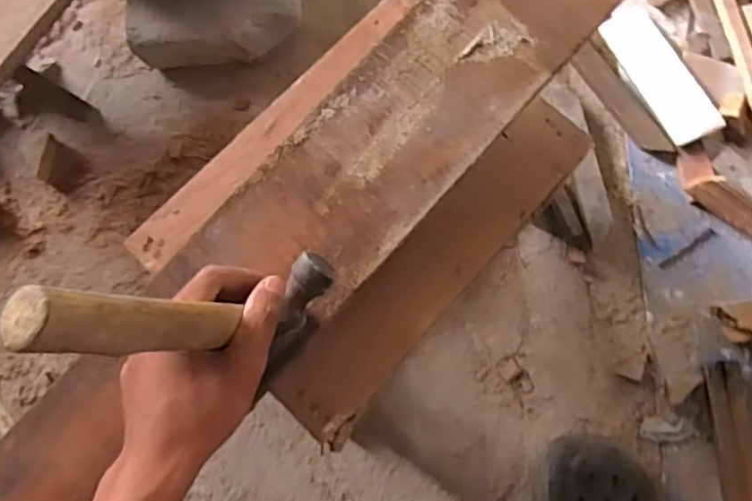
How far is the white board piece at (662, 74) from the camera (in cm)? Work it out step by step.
Edge pixels: (613, 12), (703, 138)
Real size across the view: about 18.4 cm
Size in the image = sqrt((703 - 613)^2 + (138 - 12)^2) = 155 px
Focal length: about 650 px
Depth = focal length * real size / size in the image = 650 * 18.4 / 155 = 77.2 cm
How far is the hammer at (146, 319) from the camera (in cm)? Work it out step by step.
Edge pixels: (0, 323), (333, 282)
Real size across the view: about 18.9 cm
Size in the image = sqrt((333 - 0)^2 + (323 - 282)^2) = 336 px
Depth = focal length * real size / size in the image = 650 * 18.9 / 336 = 36.6 cm
